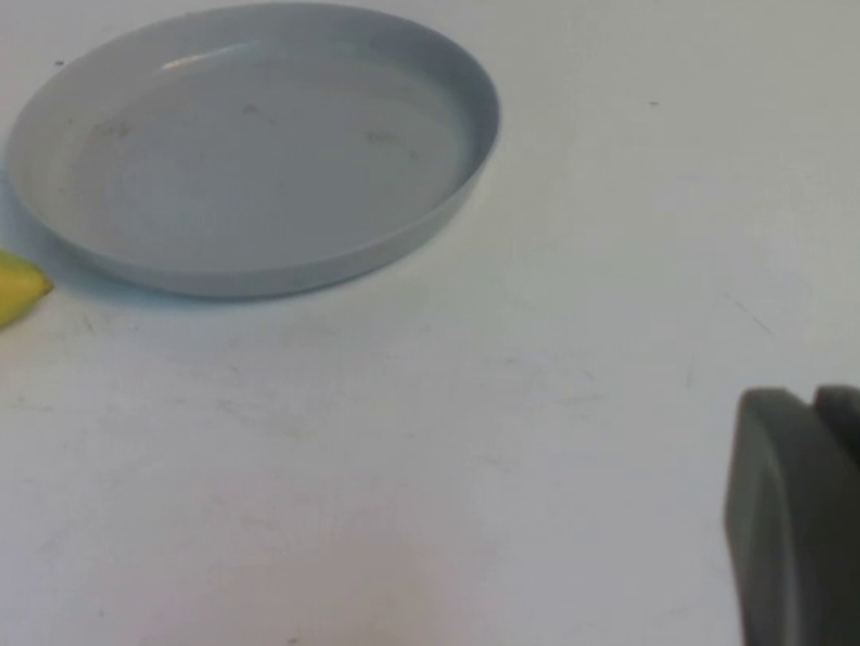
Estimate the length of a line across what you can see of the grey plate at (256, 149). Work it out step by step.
Actual size ≈ 18.0 cm
Opposite edges: (5, 151), (489, 151)
Size in the image = 489 - 5 = 484 px
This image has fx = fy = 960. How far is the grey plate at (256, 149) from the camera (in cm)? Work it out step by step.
Depth = focal length × actual size / size in the image = 960 × 18.0 / 484 = 35.7 cm
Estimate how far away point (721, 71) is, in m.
0.426
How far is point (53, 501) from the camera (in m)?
0.262
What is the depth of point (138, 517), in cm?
25.8
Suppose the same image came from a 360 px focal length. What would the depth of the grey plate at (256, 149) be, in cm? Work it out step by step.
Depth = focal length × actual size / size in the image = 360 × 18.0 / 484 = 13.4 cm
